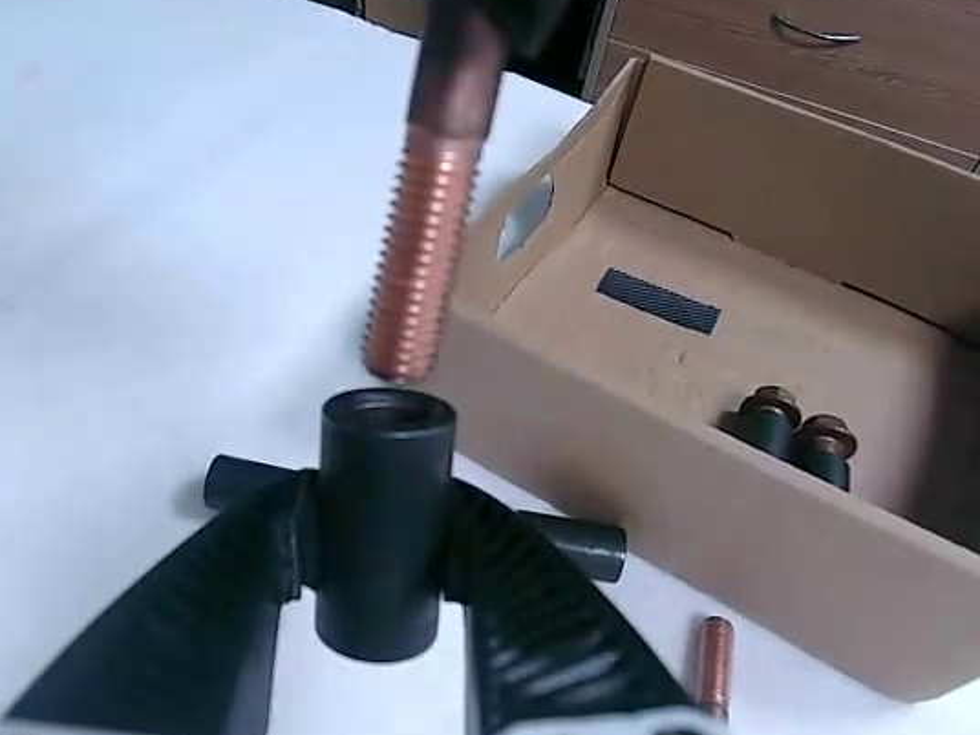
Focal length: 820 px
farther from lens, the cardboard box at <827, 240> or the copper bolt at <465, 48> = The cardboard box.
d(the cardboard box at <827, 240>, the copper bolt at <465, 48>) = 31.4 cm.
